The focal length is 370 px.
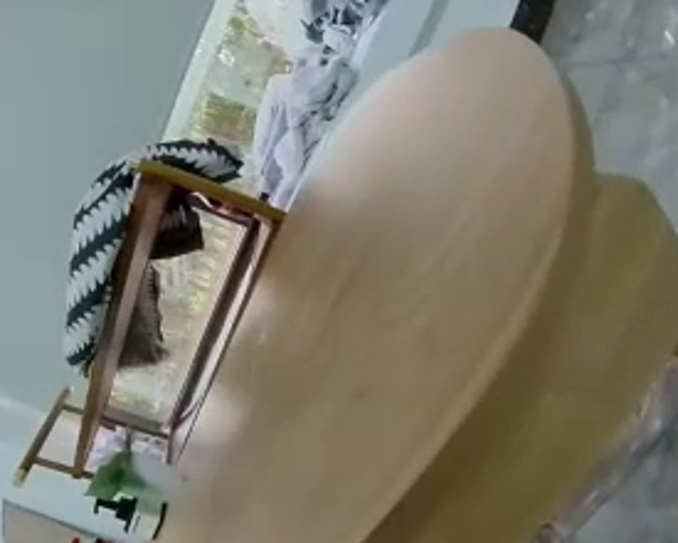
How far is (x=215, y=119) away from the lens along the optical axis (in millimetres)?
1317

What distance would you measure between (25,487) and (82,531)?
0.31 metres

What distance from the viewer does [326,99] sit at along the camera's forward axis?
90.1 centimetres

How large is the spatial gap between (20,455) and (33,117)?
1.11 meters

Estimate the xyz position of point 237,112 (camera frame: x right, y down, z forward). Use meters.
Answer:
(-0.327, -0.585, 1.346)

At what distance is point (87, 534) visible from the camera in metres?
0.95

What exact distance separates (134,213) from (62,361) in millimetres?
872

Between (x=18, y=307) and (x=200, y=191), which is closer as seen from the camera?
(x=200, y=191)

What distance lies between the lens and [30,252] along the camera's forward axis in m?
0.92

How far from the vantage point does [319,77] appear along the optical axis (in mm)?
905

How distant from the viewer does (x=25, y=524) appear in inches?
34.62

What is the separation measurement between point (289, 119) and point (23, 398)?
1312 millimetres

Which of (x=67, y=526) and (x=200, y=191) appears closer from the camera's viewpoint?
(x=200, y=191)

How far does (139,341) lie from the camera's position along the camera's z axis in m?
0.70

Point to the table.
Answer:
(410, 312)

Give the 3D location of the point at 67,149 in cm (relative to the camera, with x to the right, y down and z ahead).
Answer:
(-72.4, -40.7, 91.1)

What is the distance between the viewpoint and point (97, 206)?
0.52m
